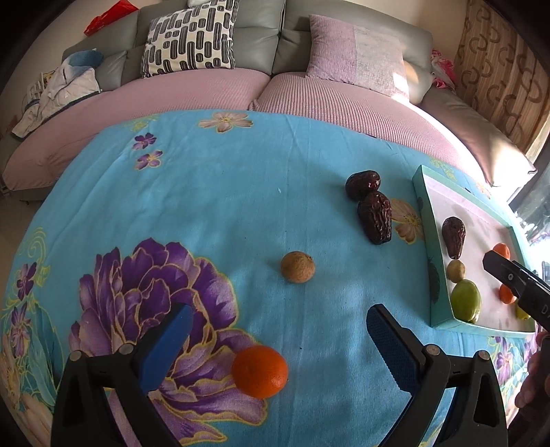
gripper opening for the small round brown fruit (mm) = 27
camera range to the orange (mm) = 106
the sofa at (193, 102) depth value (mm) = 370
